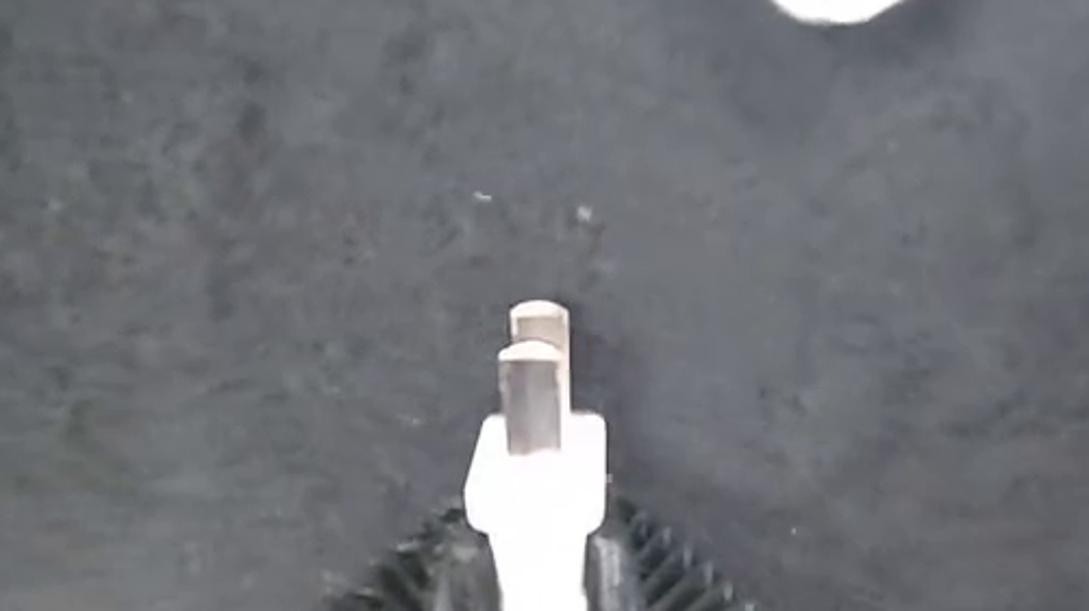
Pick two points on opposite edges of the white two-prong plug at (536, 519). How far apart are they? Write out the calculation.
Actual span ≈ 1.5 cm
Endpoints: (468, 519), (603, 519)
Apparent span = 603 - 468 = 135 px
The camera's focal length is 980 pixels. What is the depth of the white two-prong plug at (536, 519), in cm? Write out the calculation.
Distance from the camera = focal length * actual span / apparent span = 980 * 1.5 / 135 = 10.9 cm
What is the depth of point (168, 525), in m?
0.122
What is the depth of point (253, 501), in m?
0.121
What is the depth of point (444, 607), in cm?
10.5
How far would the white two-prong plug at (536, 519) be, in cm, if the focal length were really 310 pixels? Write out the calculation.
Distance from the camera = focal length * actual span / apparent span = 310 * 1.5 / 135 = 3.4 cm
